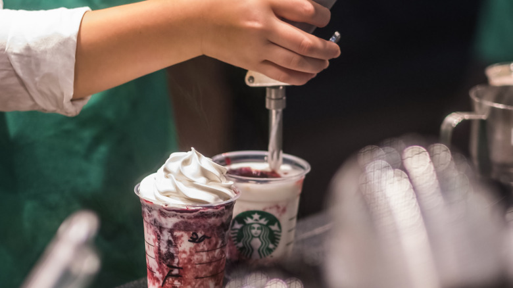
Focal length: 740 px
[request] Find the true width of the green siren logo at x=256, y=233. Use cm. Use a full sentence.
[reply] To fit around the green siren logo at x=256, y=233, the fingers should spread 5.1 cm.
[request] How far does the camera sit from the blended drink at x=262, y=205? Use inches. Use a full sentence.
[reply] The z-distance from the camera to the blended drink at x=262, y=205 is 29.6 in.
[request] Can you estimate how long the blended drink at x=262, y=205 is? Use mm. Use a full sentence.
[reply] The estimate for the length of the blended drink at x=262, y=205 is 115 mm.
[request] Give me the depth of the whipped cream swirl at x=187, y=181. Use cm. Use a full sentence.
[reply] The camera sees the whipped cream swirl at x=187, y=181 at a depth of 66.5 cm.
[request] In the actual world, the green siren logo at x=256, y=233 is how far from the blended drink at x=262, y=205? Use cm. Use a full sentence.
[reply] The distance separating the green siren logo at x=256, y=233 and the blended drink at x=262, y=205 is roughly 3.3 cm.
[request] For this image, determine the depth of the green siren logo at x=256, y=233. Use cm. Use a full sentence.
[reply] The green siren logo at x=256, y=233 is at a depth of 76.3 cm.
